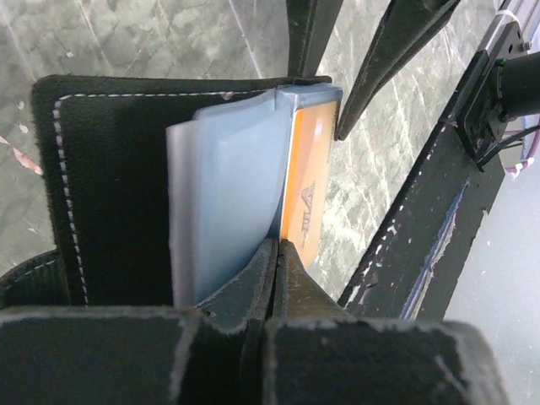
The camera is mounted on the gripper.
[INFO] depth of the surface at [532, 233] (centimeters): 46
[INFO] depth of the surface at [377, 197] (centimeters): 27
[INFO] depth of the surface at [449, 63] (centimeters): 34
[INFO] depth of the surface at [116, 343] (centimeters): 3
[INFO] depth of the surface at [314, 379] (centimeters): 3
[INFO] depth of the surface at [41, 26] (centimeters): 15
